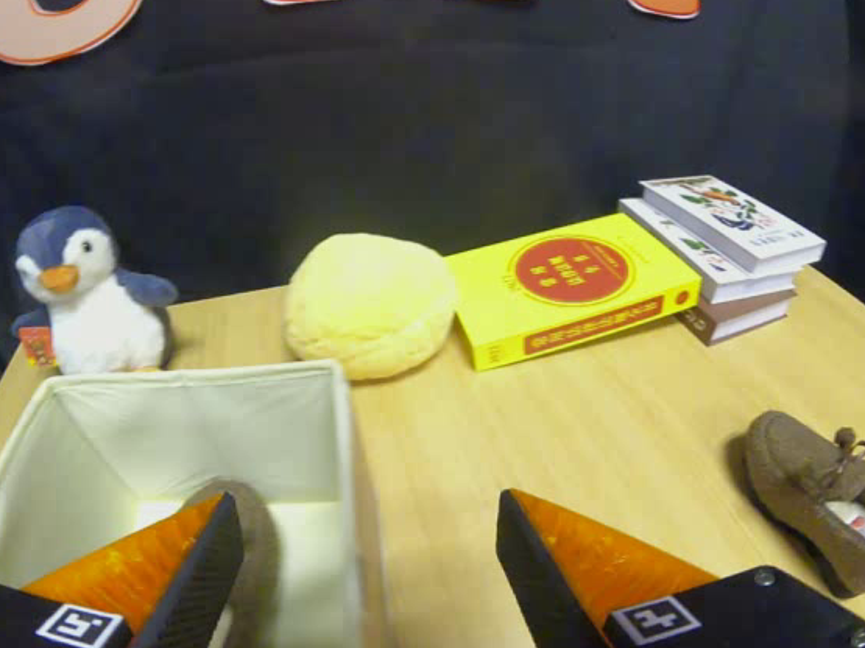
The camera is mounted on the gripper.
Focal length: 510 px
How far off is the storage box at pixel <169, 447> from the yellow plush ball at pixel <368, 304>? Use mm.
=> 206 millimeters
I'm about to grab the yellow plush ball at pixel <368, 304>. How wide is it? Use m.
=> 0.154 meters
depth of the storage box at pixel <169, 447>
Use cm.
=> 30.9 centimeters
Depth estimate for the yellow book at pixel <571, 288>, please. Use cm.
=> 49.6 centimeters
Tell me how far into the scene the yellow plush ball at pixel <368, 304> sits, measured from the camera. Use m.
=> 0.423 meters
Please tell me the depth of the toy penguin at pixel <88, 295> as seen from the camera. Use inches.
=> 16.5 inches
